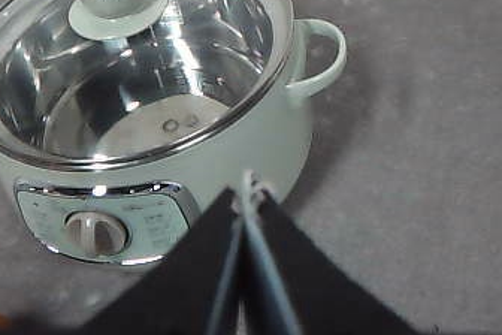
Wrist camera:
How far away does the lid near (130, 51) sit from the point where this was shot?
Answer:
0.566 meters
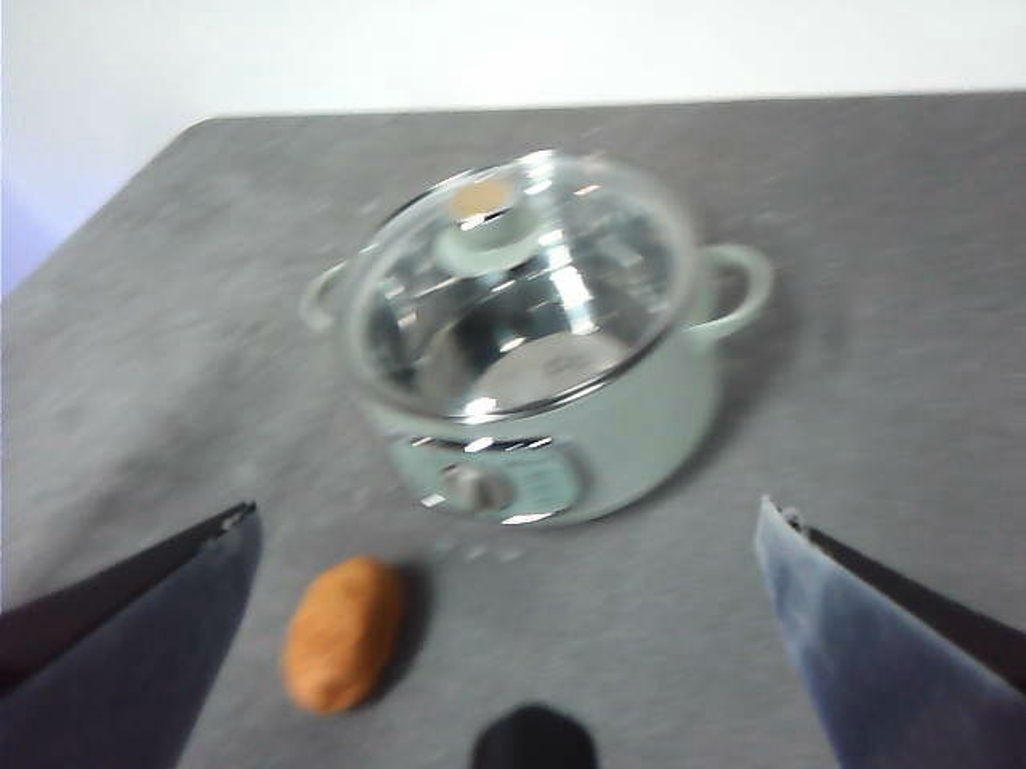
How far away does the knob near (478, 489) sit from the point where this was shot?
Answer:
0.412 meters
